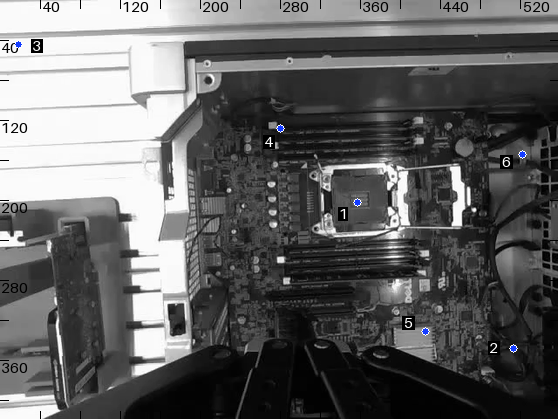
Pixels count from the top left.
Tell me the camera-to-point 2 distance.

It's about 0.365 m away.

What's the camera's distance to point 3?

About 0.367 m.

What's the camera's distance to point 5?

It's 0.364 m away.

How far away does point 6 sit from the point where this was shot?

0.382 m, roughly.

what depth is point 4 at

Roughly 0.347 m.

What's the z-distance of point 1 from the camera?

The depth is 0.359 m.

